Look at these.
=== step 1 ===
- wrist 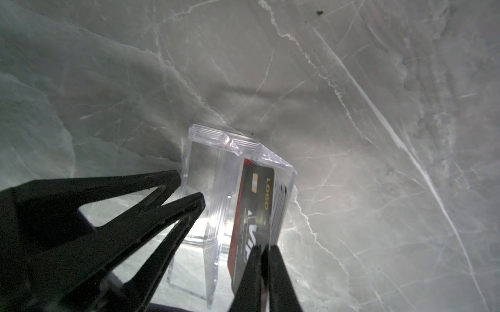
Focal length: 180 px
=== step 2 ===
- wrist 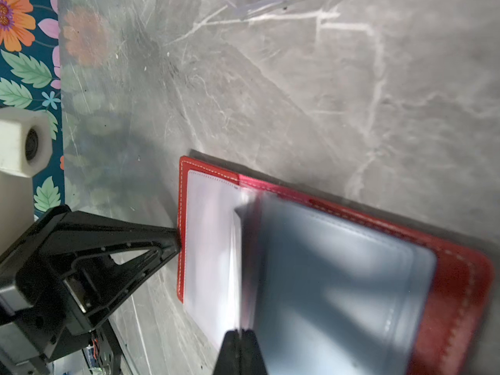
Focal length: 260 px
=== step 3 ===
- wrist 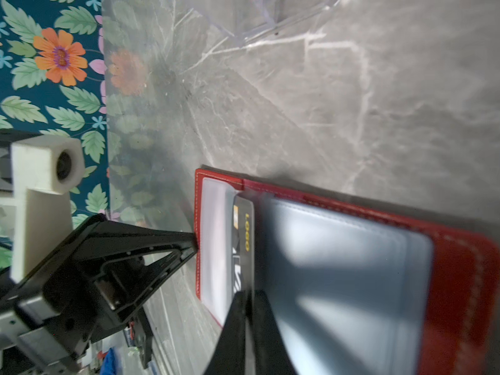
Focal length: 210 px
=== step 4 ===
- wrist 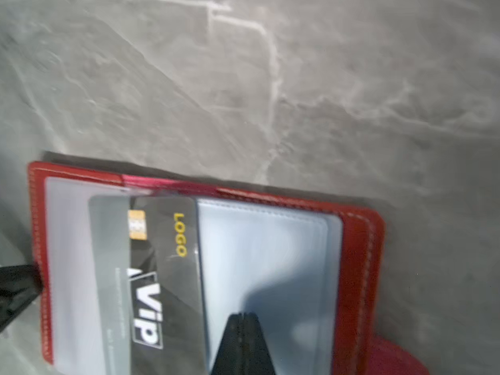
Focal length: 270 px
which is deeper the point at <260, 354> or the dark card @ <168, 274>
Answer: the dark card @ <168, 274>
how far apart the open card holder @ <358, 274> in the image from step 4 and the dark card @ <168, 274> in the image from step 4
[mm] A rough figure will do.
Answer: 70 mm
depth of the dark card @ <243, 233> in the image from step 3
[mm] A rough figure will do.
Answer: 112 mm
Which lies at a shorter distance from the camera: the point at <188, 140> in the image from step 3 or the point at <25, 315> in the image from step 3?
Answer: the point at <25, 315> in the image from step 3
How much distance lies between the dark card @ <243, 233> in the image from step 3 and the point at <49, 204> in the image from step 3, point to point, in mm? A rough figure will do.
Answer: 139 mm
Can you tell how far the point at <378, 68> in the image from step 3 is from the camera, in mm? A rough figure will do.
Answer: 71 mm
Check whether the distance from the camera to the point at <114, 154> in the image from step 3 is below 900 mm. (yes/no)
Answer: yes
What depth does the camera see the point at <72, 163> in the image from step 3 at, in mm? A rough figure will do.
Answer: 148 mm
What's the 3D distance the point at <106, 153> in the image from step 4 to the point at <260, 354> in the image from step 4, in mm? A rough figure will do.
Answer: 99 mm
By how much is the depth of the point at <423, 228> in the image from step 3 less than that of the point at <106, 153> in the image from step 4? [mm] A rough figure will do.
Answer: 55 mm
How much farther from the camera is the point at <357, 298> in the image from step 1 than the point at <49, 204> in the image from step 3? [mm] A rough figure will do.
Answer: 40 mm
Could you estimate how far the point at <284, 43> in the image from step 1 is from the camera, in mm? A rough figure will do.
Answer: 143 mm
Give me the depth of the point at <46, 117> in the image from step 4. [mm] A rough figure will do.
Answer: 128 mm
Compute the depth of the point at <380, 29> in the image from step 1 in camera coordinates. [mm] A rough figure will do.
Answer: 136 mm
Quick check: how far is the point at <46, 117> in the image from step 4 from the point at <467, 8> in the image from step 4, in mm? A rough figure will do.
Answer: 170 mm
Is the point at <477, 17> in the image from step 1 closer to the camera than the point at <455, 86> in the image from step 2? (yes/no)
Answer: no
